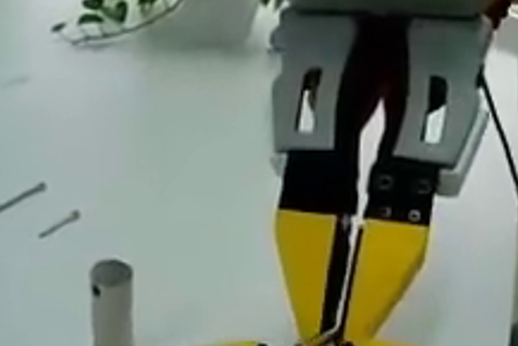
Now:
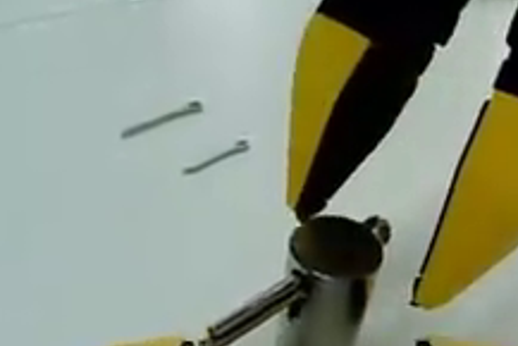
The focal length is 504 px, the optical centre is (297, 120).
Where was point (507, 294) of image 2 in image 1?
[254, 303]
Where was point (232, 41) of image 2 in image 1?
[66, 127]
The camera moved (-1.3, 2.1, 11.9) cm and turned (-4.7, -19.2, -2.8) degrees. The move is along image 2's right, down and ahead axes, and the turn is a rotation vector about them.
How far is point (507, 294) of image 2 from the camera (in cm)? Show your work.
Same point in image 1: (254, 303)
Lens distortion: too large to triangulate
Depth ≈ 17.5 cm
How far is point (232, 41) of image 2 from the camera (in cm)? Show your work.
Same point in image 1: (66, 127)
Lens distortion: too large to triangulate
Depth ≈ 38.3 cm
